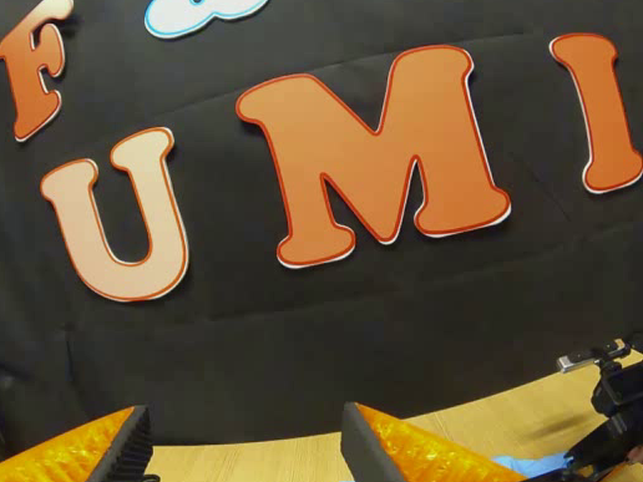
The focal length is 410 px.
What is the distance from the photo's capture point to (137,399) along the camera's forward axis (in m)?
0.693

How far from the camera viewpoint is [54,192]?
65.0cm

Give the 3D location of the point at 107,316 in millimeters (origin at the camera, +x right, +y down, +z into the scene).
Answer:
(-401, 168, 667)

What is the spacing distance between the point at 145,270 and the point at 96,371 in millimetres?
293

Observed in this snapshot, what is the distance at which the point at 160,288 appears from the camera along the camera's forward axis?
0.651 m

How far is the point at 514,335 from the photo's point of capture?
0.652m

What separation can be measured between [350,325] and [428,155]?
331 mm

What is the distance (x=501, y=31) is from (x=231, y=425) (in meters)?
0.954

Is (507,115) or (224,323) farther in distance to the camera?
(224,323)

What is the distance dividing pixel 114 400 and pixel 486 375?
0.752 meters

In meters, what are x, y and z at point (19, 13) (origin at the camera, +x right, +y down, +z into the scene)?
(-0.686, -0.642, 0.597)

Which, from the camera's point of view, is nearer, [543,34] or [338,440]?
[543,34]

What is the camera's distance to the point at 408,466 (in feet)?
0.341

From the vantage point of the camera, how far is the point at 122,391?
2.267 ft

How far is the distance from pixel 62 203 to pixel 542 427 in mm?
997

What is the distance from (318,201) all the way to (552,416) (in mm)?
593

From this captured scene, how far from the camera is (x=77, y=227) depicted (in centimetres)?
65.4

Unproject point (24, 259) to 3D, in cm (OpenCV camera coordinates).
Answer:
(-63.1, 4.8, 68.2)

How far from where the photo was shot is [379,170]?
0.591 m

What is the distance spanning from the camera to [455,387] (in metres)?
0.676
